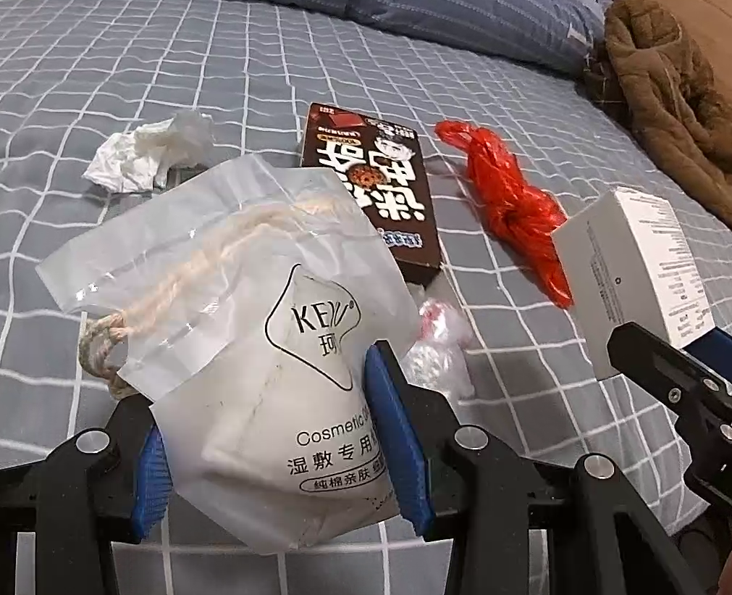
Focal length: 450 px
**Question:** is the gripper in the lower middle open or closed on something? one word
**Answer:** closed

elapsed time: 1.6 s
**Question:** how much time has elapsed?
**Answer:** 1.6 s have elapsed.

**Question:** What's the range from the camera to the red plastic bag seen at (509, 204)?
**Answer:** approx. 34.2cm

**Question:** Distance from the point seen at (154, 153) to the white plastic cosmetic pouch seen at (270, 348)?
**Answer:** approx. 24.1cm

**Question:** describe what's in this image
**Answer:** Black grippers with blue pads hold a white plastic pouch and a white box over a grey checked cloth, with a brown box, a red plastic bag and some crumpled items lying around.

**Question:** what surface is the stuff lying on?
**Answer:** grey fabric with a white grid pattern

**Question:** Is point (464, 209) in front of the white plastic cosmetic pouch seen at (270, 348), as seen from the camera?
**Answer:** no

